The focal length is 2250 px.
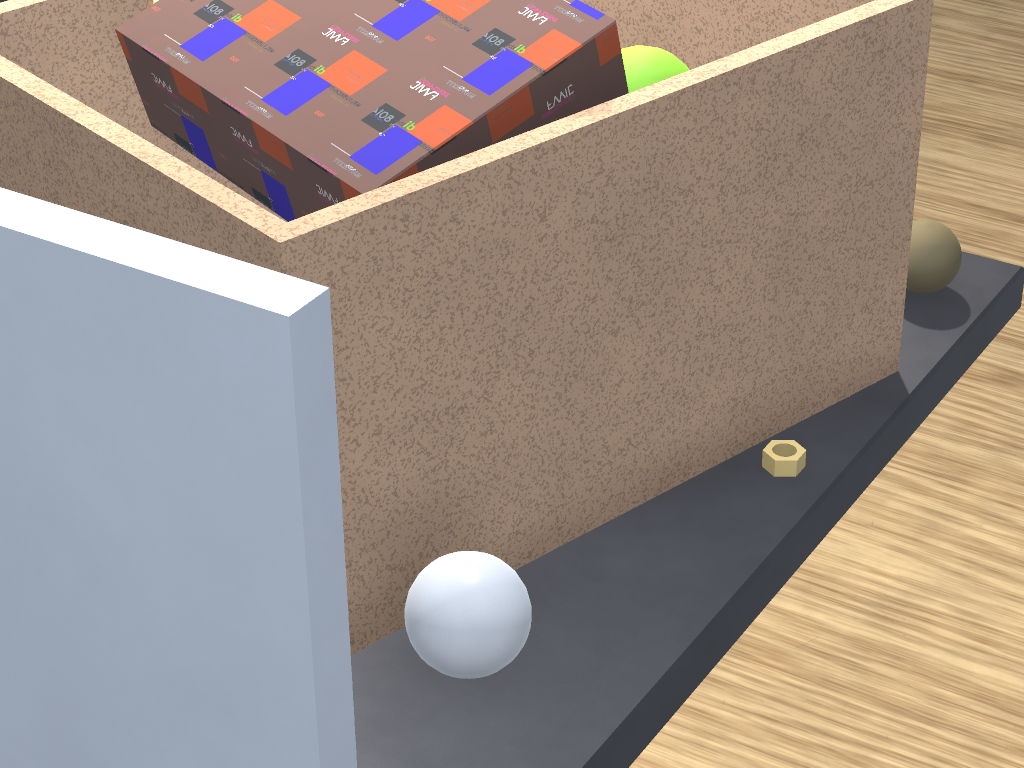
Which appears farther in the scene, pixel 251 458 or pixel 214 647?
pixel 214 647

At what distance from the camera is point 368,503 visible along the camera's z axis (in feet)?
3.25

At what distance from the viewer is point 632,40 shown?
4.218 feet

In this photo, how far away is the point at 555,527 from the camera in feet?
3.56

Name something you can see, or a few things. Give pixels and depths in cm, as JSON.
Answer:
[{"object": "ball", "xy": [932, 257], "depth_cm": 127.7}, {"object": "nut", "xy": [784, 458], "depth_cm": 113.9}]

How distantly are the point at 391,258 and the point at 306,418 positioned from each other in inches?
11.03

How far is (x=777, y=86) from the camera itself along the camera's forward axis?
3.491ft

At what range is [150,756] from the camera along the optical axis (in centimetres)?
78.0

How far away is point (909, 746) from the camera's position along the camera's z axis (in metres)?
1.96

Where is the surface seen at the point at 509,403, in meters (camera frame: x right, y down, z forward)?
(-0.001, 0.009, 1.026)

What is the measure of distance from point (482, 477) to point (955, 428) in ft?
4.74

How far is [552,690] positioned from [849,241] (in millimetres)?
302

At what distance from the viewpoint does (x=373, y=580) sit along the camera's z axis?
101.2 cm

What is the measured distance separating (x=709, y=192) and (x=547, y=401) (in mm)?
126

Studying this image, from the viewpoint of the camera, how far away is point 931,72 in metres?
3.19

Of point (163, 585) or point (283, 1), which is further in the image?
point (283, 1)

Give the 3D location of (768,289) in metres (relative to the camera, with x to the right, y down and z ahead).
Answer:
(0.128, -0.047, 1.123)

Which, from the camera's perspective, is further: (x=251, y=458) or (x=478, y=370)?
(x=478, y=370)
